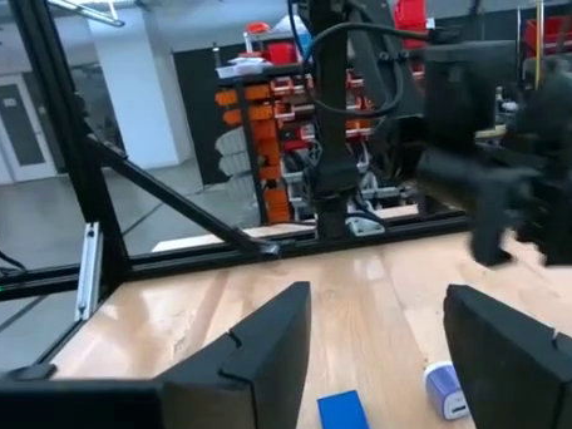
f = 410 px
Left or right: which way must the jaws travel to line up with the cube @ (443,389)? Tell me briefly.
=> Right, as far as I can tell.
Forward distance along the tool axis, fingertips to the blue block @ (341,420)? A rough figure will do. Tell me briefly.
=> 6 in or so.
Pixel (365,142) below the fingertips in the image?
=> No.
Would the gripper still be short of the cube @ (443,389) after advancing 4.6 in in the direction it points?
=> Yes.
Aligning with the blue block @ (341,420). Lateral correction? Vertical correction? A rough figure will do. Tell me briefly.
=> 0 in left and 8 in down, then it's aligned.
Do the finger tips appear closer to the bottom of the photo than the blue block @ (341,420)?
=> No.
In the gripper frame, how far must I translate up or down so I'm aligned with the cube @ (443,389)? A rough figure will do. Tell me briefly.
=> Target offset 7 in down.
